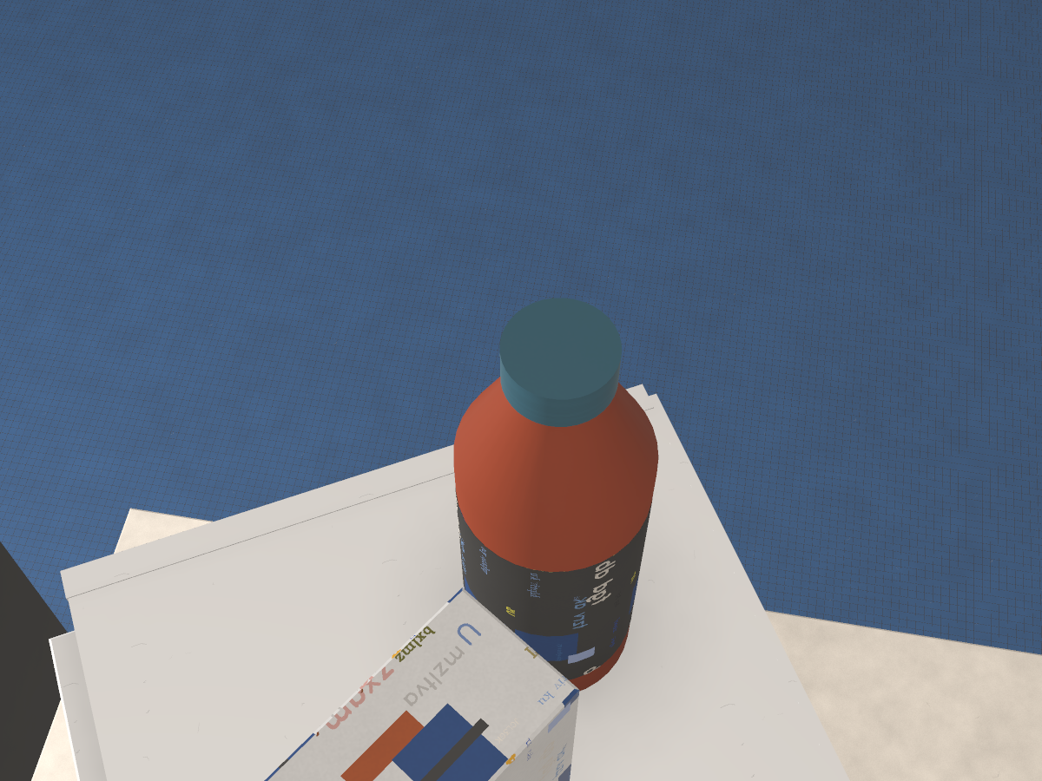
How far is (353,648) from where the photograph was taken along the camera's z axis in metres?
0.478

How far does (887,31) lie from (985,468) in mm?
962

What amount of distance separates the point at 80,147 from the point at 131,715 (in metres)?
2.216

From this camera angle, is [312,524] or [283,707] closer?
[283,707]

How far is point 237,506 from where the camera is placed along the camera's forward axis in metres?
2.119

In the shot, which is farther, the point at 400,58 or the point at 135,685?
the point at 400,58

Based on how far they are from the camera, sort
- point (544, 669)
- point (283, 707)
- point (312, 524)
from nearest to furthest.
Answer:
point (544, 669)
point (283, 707)
point (312, 524)

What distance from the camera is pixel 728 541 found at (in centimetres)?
49.9

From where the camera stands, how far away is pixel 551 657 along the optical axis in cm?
43.7

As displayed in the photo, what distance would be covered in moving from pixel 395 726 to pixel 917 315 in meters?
2.148

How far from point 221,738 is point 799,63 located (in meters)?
2.365

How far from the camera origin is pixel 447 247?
7.820ft

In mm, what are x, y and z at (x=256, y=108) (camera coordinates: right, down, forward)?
(-491, -525, 2555)

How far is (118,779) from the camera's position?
453 millimetres

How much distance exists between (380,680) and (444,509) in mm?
217

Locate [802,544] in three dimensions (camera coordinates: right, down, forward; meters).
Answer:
(0.427, 0.234, 2.086)

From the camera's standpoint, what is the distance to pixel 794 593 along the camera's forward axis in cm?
204.3

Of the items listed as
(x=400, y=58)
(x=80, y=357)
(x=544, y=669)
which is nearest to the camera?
(x=544, y=669)

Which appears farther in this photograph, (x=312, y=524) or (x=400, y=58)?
(x=400, y=58)

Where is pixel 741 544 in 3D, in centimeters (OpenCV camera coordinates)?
(33.4, 23.4, 208.5)

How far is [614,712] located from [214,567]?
151 millimetres

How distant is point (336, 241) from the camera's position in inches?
94.11

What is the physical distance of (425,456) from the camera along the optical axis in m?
0.517
